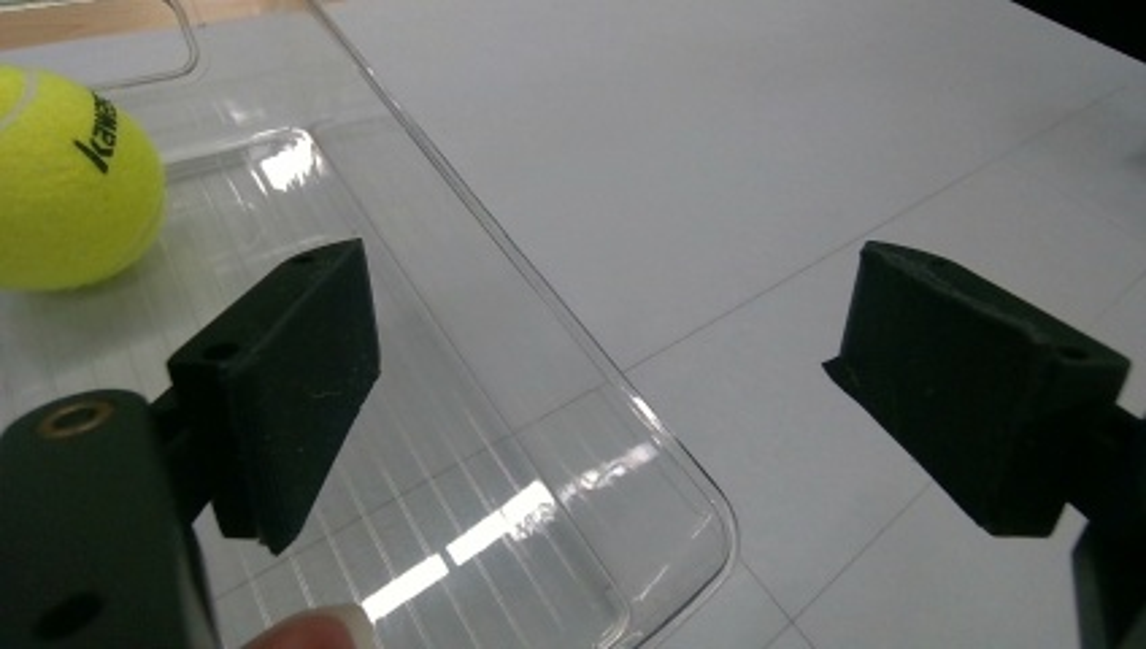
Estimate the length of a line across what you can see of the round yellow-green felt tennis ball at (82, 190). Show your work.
Real span ≈ 6.1 cm
Edge pixels: (82, 87), (82, 285)
Apparent span = 285 − 87 = 198 px
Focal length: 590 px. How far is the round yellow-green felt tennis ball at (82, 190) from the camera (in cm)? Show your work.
Depth = focal length × real span / apparent span = 590 × 6.1 / 198 = 18.2 cm
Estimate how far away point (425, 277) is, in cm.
22.4
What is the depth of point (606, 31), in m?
0.37
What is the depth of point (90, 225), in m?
0.18
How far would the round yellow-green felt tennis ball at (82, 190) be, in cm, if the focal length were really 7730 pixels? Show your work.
Depth = focal length × real span / apparent span = 7730 × 6.1 / 198 = 238.1 cm
